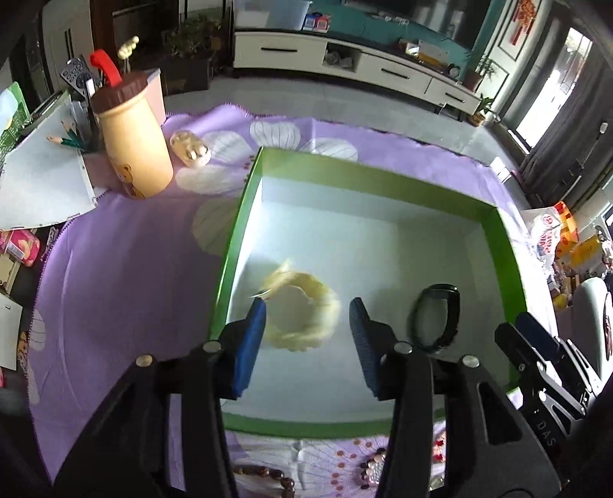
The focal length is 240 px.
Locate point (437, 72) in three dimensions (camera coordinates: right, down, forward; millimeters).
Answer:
(978, -1275, 1212)

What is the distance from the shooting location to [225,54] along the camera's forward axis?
3.818 feet

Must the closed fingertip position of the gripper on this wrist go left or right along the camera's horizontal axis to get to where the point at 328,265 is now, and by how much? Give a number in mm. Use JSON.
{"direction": "right", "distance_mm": 21}

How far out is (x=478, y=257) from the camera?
0.238 metres

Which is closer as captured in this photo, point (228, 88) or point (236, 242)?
point (236, 242)

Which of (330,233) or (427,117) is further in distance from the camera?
(427,117)

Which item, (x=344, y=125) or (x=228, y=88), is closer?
(x=344, y=125)

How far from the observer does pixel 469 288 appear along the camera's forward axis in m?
0.231

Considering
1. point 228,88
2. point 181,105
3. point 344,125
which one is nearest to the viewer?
point 344,125

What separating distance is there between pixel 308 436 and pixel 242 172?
0.865 feet

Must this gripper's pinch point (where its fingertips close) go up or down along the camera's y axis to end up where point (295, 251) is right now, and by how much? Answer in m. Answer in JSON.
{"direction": "up", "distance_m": 0.027}

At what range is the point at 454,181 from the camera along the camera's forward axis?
34.0 cm

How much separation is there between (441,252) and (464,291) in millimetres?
56

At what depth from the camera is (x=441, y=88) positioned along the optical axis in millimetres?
1332

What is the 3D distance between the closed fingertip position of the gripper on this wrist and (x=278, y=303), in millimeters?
64

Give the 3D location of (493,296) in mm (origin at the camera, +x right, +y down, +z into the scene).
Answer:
(213, 62, 201)

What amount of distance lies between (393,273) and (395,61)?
1.702 meters

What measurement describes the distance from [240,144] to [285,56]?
1403 mm

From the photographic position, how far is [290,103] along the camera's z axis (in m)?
1.194

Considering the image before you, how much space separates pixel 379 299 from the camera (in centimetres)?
21.0

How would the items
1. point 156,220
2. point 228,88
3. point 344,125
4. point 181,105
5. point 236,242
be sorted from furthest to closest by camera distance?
1. point 228,88
2. point 181,105
3. point 344,125
4. point 156,220
5. point 236,242

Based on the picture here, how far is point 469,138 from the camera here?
4.997ft

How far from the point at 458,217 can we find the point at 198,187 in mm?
304

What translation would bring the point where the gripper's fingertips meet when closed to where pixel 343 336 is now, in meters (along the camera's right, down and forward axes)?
(0.031, 0.045, 0.057)

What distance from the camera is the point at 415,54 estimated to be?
4.121 ft

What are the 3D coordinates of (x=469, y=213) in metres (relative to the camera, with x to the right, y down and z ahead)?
(0.191, -0.034, 0.228)

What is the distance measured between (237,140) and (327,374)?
0.993ft
